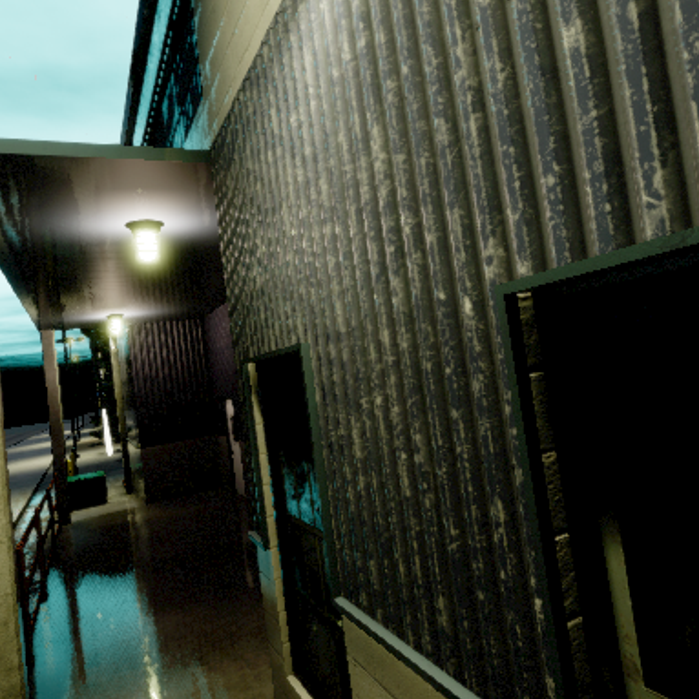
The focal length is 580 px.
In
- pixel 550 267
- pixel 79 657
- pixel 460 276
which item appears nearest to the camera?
pixel 550 267

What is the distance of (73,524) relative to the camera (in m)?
15.8

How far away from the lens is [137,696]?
20.4ft

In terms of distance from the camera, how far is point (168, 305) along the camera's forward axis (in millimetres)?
14329

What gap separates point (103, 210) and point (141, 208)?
373mm

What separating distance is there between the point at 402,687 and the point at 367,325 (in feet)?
5.68

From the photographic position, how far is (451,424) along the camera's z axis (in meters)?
2.19

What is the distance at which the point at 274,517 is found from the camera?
495cm

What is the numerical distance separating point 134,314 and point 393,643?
1366 centimetres

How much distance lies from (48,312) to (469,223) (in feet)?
43.0

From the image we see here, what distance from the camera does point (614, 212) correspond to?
137 centimetres

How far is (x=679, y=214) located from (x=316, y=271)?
7.57 ft

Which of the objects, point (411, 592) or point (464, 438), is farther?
point (411, 592)

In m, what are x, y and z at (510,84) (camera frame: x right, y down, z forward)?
(0.49, -0.80, 1.66)

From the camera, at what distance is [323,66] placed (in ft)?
9.55

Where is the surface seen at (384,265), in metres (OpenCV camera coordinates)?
(0.17, -0.38, 2.55)

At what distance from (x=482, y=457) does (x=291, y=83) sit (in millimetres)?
2469

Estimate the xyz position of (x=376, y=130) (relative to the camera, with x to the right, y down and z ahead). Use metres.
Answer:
(0.13, -0.95, 2.47)

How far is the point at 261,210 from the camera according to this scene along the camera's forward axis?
416cm

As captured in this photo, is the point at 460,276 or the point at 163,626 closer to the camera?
the point at 460,276

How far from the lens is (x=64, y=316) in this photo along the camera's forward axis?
554 inches

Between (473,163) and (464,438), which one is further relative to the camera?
(464,438)

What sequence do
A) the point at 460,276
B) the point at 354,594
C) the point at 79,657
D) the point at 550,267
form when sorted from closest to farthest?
1. the point at 550,267
2. the point at 460,276
3. the point at 354,594
4. the point at 79,657
